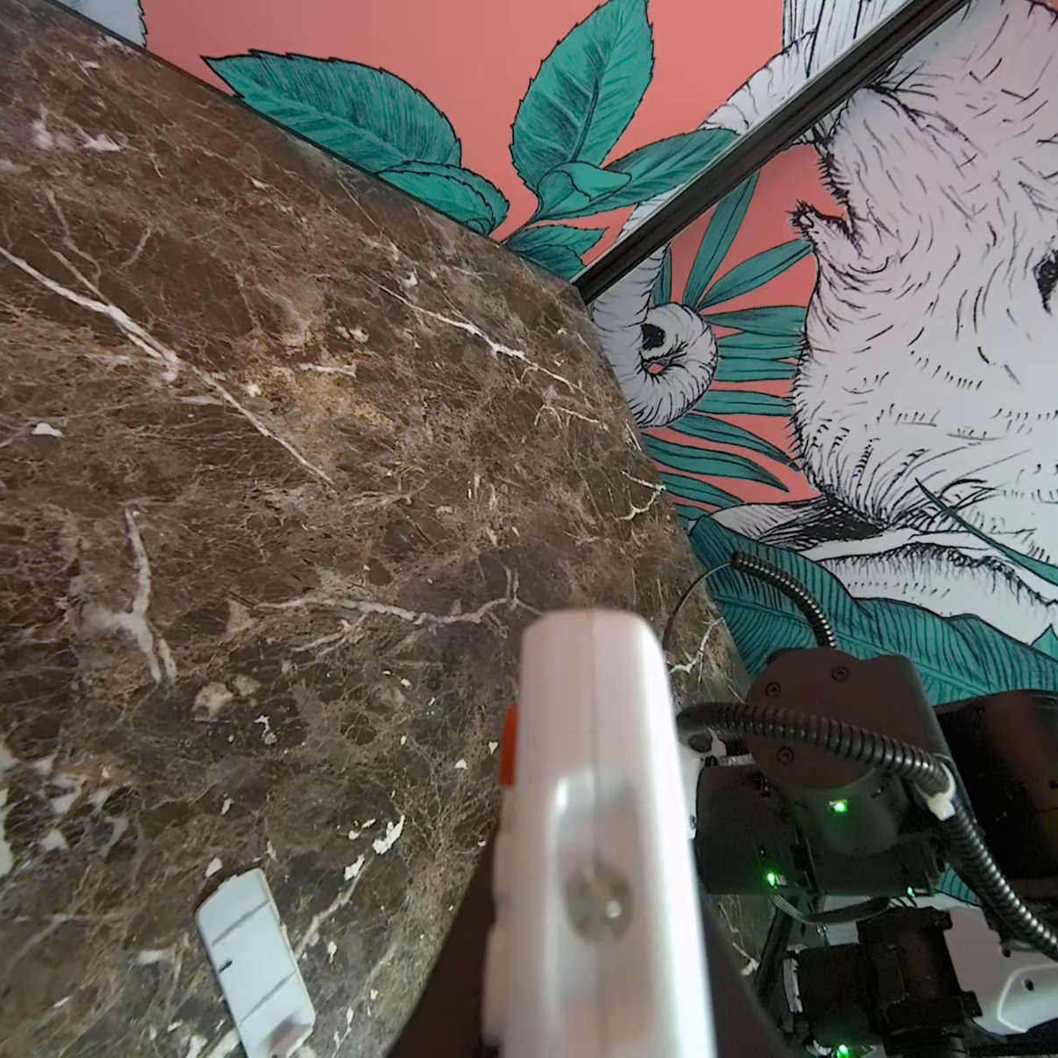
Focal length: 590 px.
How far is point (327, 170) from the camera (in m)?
0.47
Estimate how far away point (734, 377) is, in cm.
81.7
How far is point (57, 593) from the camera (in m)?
0.22
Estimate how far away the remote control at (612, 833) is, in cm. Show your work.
True size: about 1.7 cm
Edges: (500, 833), (689, 833)
Size in pixels = 689 - 500 = 189 px
Distance from the camera = focal length * true size / size in pixels = 590 * 1.7 / 189 = 5.3 cm
